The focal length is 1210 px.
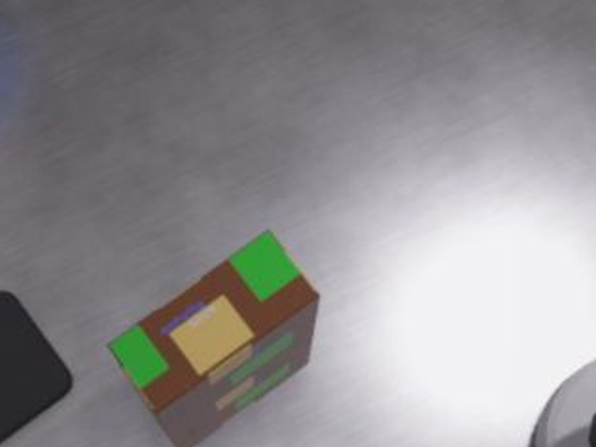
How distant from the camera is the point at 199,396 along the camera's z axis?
55.4 cm

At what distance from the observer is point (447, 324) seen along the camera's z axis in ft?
2.311

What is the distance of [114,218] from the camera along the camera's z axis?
719mm

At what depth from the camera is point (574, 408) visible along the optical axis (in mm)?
657
